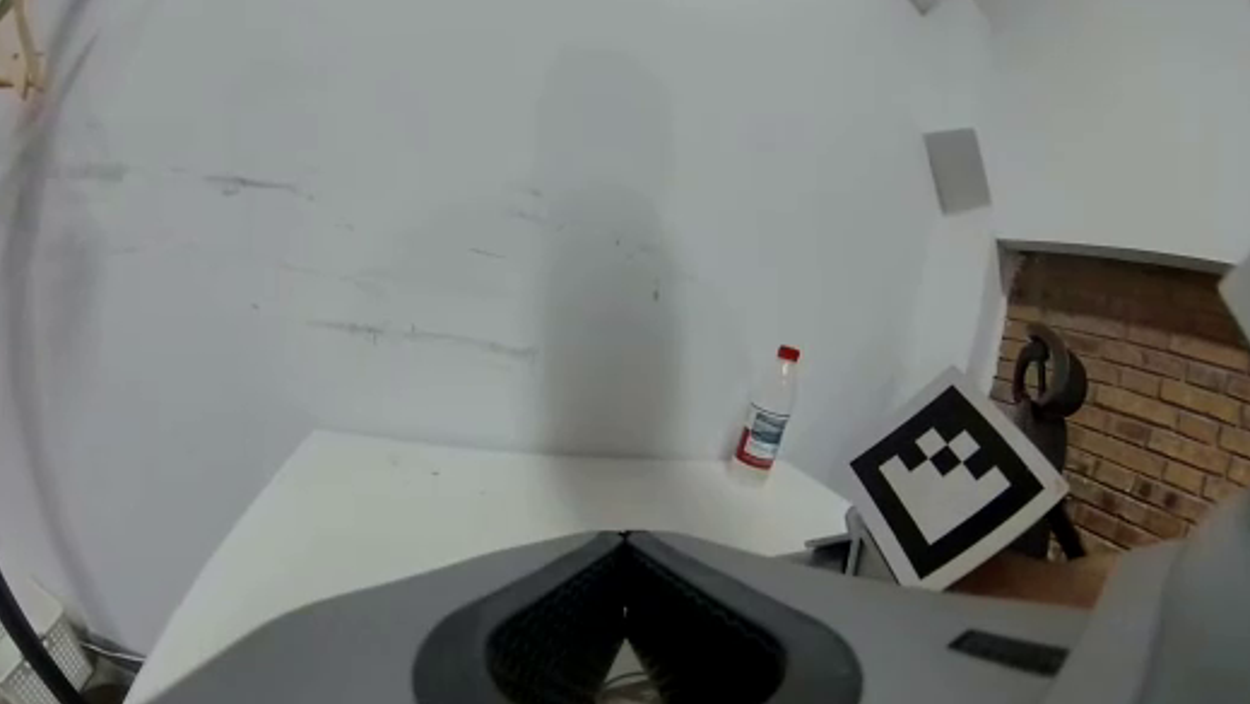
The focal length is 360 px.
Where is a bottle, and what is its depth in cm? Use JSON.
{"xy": [774, 399], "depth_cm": 54.1}
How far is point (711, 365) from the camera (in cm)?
60.5
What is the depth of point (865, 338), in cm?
76.4
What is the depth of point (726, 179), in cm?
55.2
